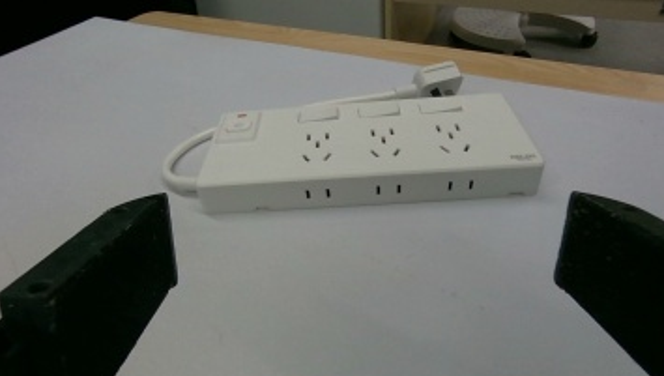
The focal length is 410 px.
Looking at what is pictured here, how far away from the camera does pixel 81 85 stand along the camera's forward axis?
0.428m

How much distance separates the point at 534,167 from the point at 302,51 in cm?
29.0

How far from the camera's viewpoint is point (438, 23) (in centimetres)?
203.2

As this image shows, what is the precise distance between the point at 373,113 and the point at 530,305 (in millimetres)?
159

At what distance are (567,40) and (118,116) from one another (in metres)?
2.064

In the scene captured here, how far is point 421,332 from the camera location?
193mm

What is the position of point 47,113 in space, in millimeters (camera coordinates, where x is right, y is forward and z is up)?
(-276, 387, 73)

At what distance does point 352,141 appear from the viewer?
0.269 m

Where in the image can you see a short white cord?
(167, 171)

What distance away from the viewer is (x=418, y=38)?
183.2 cm

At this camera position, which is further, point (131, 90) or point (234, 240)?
point (131, 90)

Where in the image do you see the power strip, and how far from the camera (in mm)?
[373, 152], 259 mm

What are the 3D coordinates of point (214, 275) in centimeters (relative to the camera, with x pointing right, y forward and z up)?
(-6.6, 22.6, -4.9)

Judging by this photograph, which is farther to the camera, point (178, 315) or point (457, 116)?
point (457, 116)

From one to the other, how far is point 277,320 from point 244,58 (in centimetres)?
32.6

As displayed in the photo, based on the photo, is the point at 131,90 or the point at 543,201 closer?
the point at 543,201

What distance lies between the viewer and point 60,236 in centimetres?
25.8

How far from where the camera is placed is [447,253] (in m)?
0.225

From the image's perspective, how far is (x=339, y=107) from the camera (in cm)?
30.2
